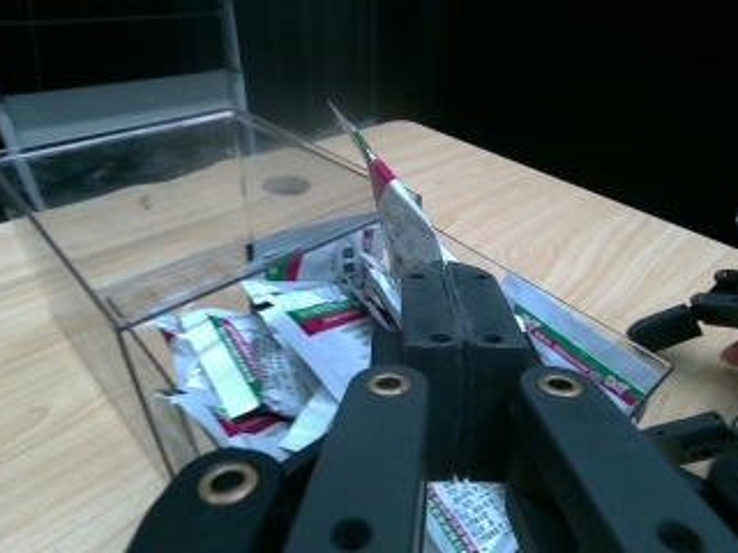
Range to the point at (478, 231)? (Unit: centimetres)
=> It's roughly 45.0 cm from the lens.
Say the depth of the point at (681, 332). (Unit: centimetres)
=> Depth: 30.5 cm.
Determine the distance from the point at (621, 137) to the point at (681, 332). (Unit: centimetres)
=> Approximately 79.7 cm.
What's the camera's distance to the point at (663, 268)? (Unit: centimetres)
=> It's about 40.9 cm away.
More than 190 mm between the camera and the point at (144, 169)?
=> yes
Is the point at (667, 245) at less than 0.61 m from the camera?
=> yes
